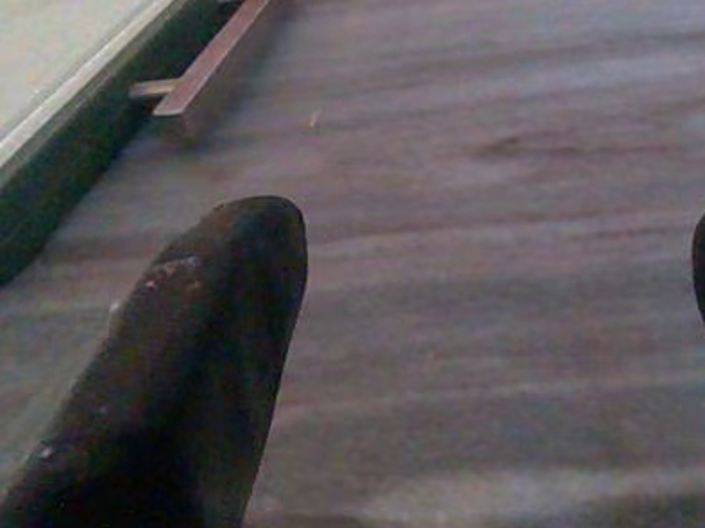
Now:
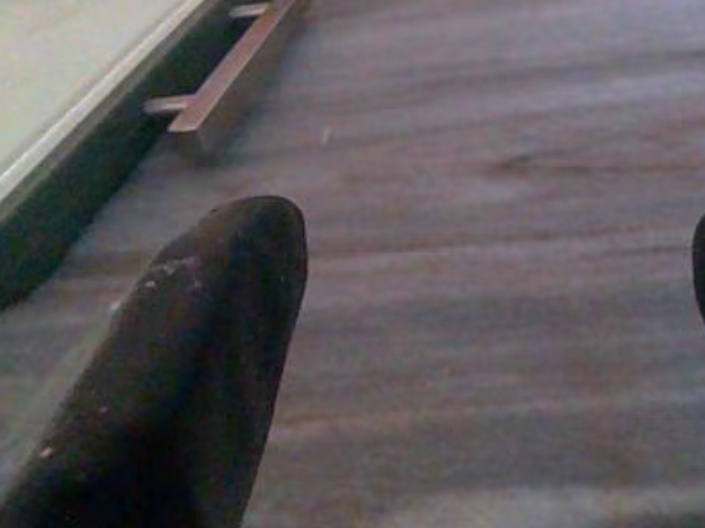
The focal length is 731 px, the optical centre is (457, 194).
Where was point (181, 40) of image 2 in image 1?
[167, 23]
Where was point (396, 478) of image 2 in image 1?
[379, 462]
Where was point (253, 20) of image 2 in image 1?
[240, 4]
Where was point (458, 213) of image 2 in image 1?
[446, 196]
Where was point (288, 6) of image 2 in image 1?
out of view
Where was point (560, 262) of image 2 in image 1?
[549, 244]
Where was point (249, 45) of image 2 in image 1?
[236, 29]
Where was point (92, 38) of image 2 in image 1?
[76, 22]
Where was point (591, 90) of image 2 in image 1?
[582, 72]
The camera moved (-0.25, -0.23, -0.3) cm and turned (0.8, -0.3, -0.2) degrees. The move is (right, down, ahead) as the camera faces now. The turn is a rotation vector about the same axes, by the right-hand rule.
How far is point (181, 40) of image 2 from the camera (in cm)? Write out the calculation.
Same point in image 1: (167, 23)
Lens distortion: small
Corrected for the turn = (167, 23) rotated by (-0.8, 0.3, 0.2) degrees = (173, 33)
Disparity in x = 173 − 181 = -8 px, too small to triangulate
Depth by eye ≈ 29.4 cm
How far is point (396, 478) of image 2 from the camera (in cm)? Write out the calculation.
Same point in image 1: (379, 462)
Lens distortion: small
Corrected for the turn = (379, 462) rotated by (-0.8, 0.3, 0.2) degrees = (382, 473)
Disparity in x = 382 − 396 = -14 px
Pixels from centre = 382 − 457 = -75 px
Depth = (focal length × move right − pixels from centre × move ahead) ÷ disparity = (731 × (-0.25) − (-75) × (-0.3)) ÷ (-14) = (-182.75 − 22.5) ÷ (-14) = -205.25 ÷ (-14) = 14.7 cm
